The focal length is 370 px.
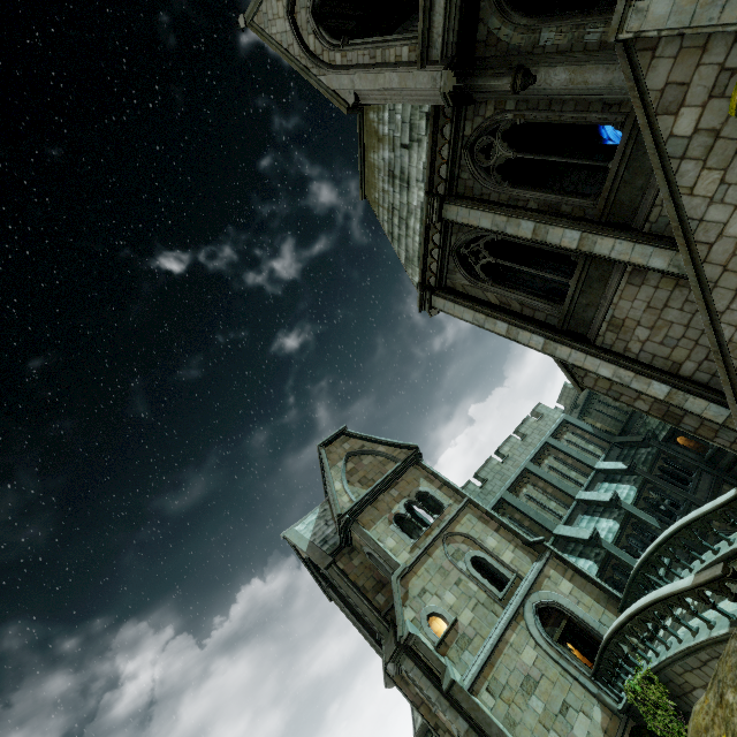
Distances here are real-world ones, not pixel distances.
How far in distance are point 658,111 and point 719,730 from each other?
29.0ft

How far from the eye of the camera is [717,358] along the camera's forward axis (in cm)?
724

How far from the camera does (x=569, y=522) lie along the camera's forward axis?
72.8ft

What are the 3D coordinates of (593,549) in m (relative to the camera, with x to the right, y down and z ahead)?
(12.09, 9.74, 19.78)

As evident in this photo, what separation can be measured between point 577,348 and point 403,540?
514 inches

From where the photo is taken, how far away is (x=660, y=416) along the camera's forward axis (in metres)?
10.8

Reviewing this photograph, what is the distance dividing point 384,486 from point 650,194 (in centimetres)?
1762

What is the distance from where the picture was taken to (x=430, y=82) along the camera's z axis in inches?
400

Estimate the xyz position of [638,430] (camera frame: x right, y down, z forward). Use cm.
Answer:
(1953, 446, 2666)

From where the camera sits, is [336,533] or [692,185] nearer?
[692,185]

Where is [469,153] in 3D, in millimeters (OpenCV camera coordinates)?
(3172, -6762, 11602)

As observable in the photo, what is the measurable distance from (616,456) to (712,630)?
18503 mm

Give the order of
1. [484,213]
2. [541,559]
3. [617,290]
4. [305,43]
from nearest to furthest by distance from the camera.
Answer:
[617,290] → [484,213] → [305,43] → [541,559]

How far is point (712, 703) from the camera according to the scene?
4.38m

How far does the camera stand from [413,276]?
15.4m

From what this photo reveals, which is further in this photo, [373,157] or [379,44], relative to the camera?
[373,157]

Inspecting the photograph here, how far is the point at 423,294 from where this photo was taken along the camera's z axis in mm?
14164

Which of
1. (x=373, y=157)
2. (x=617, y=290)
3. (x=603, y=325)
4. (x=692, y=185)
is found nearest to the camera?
(x=692, y=185)

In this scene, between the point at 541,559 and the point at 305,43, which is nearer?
the point at 305,43

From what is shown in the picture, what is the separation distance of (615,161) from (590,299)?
3.67m

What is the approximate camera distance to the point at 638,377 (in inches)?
405

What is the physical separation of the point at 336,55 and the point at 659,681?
22.5 metres

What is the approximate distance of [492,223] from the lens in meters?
11.4
